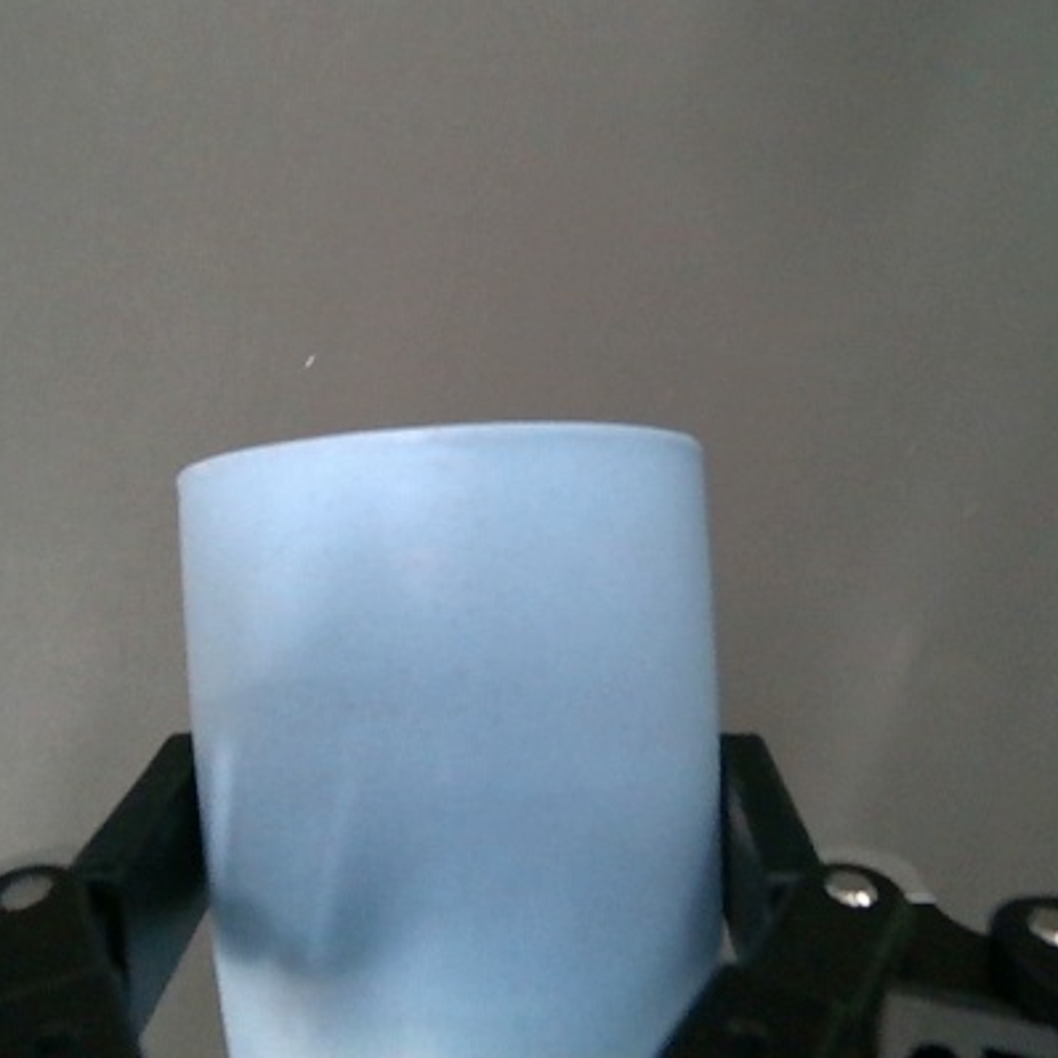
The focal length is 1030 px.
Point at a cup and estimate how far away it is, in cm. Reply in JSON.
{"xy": [458, 745], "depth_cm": 11.5}
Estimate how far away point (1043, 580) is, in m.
0.552
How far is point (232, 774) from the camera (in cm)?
12.4
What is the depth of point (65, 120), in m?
0.464
